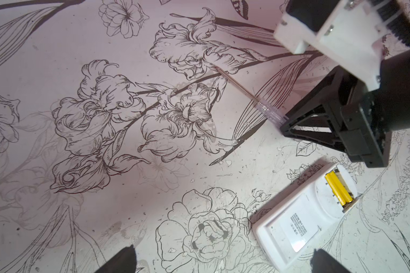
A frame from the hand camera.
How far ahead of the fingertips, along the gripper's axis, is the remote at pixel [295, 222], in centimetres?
Something like 9.2 centimetres.

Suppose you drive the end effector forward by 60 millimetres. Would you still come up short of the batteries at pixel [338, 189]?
yes

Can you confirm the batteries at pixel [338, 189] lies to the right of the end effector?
yes

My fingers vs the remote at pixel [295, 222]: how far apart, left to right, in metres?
0.087 metres to the right, more or less.

